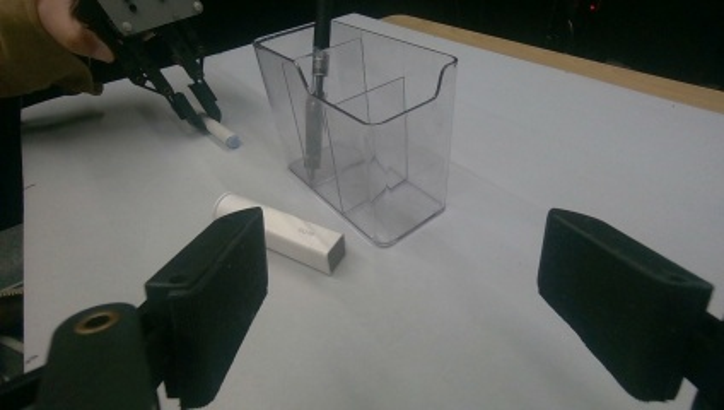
Tell which is farther away: the organizer at <376, 146> or the white eraser at <282, 234>. The white eraser.
what depth is the surface at <262, 390> at 17.1 centimeters.
camera to the surface at <542, 209> distance pls 24.4 centimeters.
